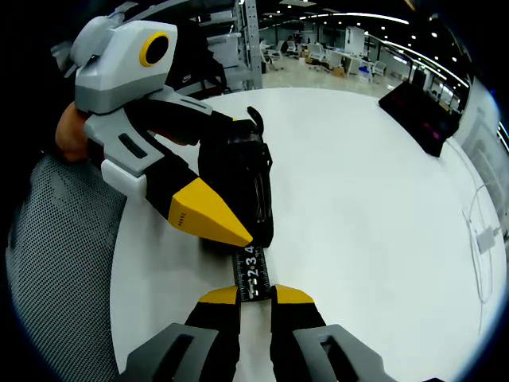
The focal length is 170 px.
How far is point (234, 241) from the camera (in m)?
0.099
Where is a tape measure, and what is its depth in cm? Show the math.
Location: (250, 266)
Edges: (235, 276), (267, 270)
Span in pixels = sqrt((267 - 235)^2 + (276 - 270)^2) = 33 px
Real span: about 2.2 cm
Depth = focal length * real span / span in pixels = 170 * 2.2 / 33 = 11.3 cm
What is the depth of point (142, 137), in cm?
8.2
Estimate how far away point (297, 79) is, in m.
2.208
